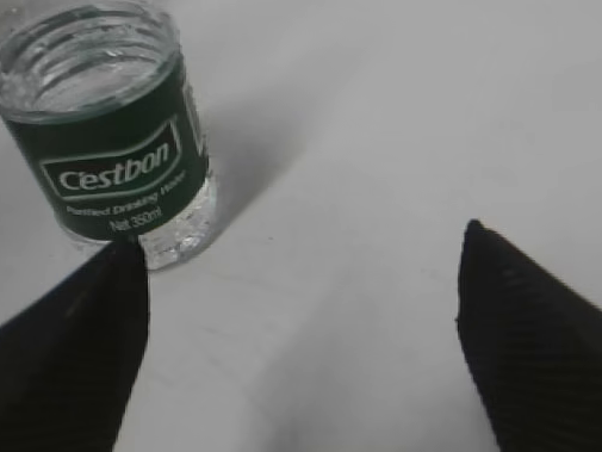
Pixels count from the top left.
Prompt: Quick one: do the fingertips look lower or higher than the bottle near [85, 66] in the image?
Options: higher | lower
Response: lower

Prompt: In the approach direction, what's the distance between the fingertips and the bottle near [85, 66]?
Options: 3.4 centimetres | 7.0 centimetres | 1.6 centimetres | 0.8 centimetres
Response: 7.0 centimetres

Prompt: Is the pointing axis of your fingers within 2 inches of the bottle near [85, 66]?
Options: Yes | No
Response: No

